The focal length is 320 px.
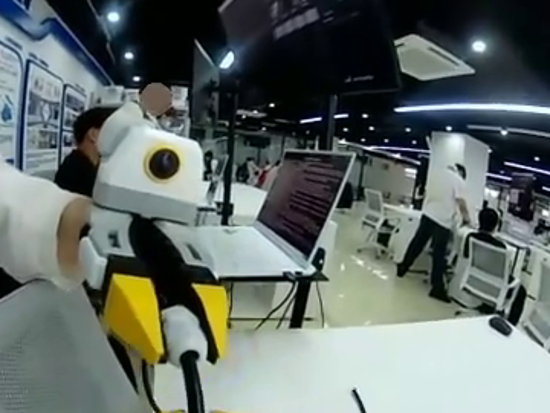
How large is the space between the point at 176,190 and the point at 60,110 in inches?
131.99

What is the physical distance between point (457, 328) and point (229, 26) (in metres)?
1.095

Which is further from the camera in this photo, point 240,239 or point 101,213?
point 240,239

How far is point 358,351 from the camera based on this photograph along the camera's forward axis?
62.8 cm

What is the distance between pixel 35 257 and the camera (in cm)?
23.7

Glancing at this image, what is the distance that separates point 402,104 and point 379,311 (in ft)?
12.194

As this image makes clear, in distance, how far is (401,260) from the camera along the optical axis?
13.181 ft

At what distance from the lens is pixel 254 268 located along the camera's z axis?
61.4cm

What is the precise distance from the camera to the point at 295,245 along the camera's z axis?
26.93 inches

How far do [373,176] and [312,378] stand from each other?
17.977 ft

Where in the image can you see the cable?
[193, 398]

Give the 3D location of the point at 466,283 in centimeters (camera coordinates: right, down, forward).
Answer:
(178.4, 57.7, 251.6)

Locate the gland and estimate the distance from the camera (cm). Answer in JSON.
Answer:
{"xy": [181, 340], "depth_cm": 12.7}

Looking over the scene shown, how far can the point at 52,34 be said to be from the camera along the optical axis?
2.169 m

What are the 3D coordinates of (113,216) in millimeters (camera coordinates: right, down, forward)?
(-110, 4, 203)

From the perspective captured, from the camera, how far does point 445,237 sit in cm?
327.2

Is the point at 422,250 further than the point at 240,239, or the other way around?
the point at 422,250

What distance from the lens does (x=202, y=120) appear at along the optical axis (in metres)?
1.467

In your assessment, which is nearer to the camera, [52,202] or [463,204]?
[52,202]
